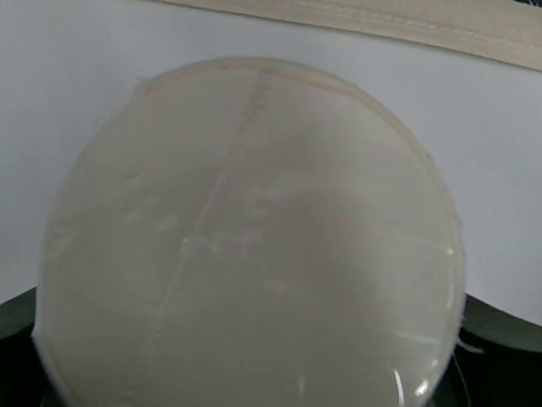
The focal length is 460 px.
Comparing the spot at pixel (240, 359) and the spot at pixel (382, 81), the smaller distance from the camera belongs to the spot at pixel (240, 359).
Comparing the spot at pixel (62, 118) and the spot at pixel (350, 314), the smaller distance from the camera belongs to the spot at pixel (350, 314).
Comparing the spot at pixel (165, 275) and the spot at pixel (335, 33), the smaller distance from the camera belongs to the spot at pixel (165, 275).
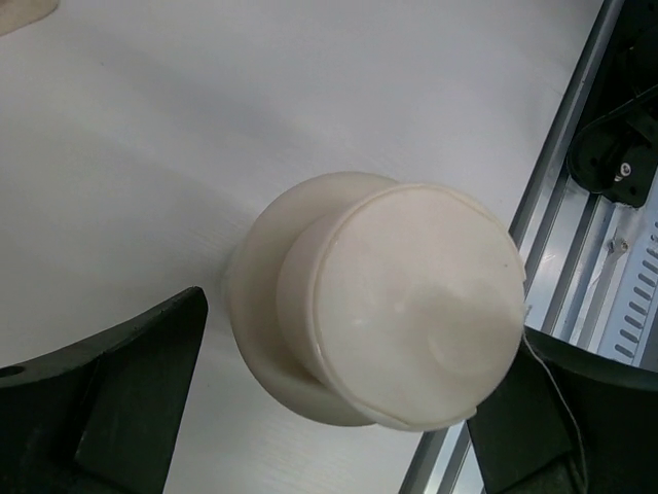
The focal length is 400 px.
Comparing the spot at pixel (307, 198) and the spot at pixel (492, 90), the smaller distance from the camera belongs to the spot at pixel (307, 198).
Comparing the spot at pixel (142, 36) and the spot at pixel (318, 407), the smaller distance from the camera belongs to the spot at pixel (318, 407).
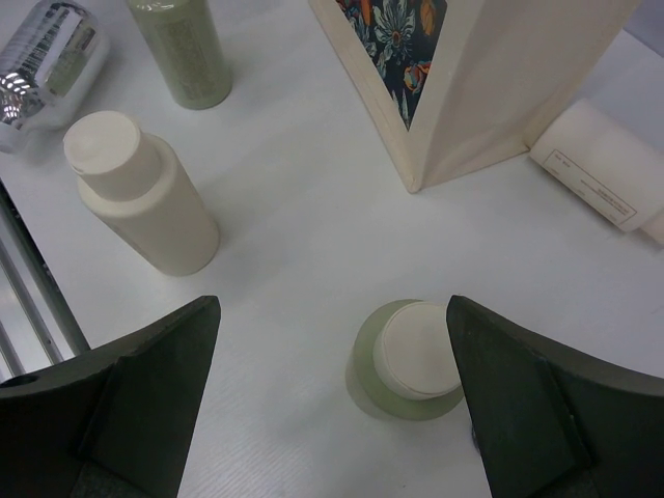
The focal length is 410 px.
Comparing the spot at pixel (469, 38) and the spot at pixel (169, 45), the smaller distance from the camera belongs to the spot at pixel (469, 38).
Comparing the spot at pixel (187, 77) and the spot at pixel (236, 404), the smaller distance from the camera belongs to the spot at pixel (236, 404).
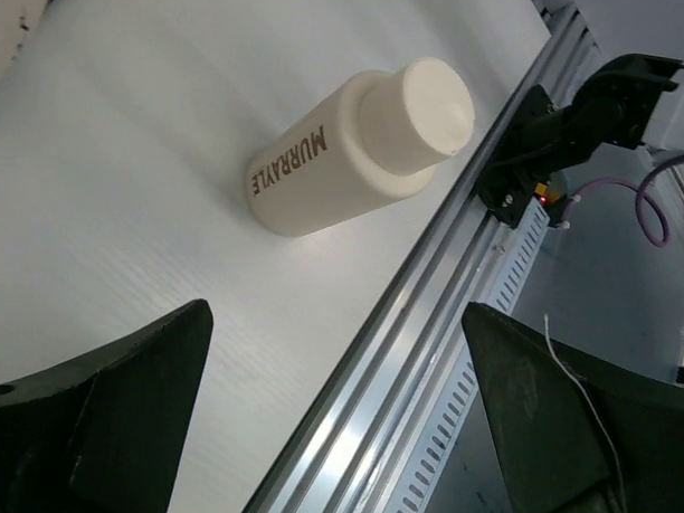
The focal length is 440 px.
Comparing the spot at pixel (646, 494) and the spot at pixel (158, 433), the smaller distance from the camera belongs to the spot at pixel (646, 494).
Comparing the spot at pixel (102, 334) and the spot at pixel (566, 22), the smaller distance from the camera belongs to the spot at pixel (102, 334).
